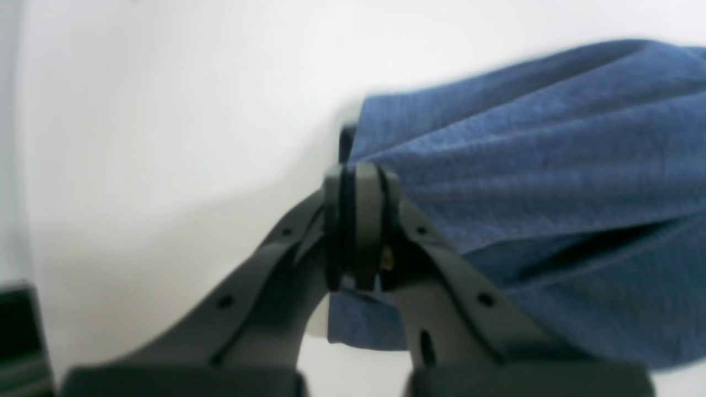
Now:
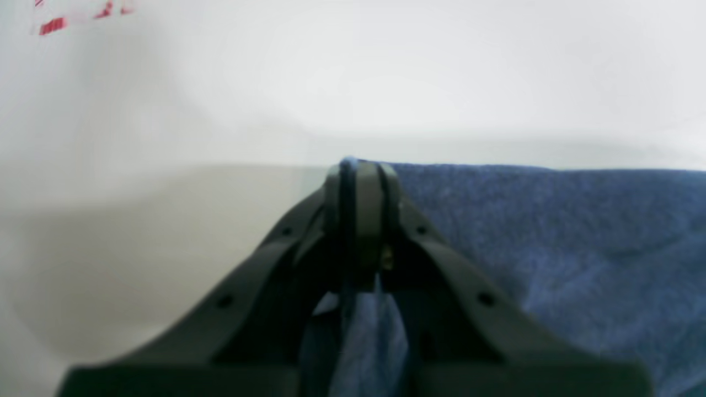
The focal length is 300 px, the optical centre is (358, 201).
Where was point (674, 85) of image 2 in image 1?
out of view
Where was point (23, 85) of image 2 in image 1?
[109, 46]
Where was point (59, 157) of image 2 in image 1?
[135, 99]
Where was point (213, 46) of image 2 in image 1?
out of view
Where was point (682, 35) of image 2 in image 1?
out of view
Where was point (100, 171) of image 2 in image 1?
[165, 104]
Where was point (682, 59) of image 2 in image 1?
out of view
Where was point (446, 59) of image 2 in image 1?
out of view
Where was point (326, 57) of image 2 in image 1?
out of view
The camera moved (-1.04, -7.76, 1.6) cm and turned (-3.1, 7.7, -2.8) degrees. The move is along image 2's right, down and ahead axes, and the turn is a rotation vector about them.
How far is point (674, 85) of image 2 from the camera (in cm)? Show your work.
Match in image 1: out of view, so can't triangulate
Estimated depth ≈ 14.9 cm
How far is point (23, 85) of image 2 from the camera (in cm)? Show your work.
Match in image 1: (109, 46)
Lens distortion: too large to triangulate
Estimated depth ≈ 19.9 cm
